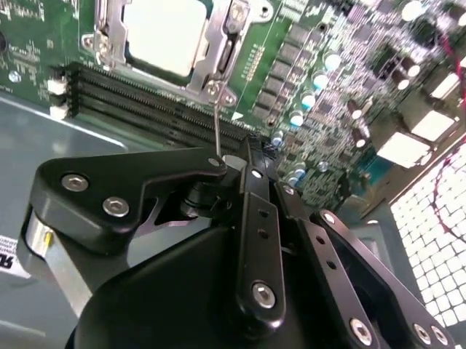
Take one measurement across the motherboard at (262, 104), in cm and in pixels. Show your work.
Physical size ≈ 27.4 cm
Edges: (38, 104), (457, 104)
Size in the image = 457 - 38 = 419 px
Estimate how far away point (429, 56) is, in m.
0.154
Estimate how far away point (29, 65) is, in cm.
19.5
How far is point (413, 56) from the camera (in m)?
0.155
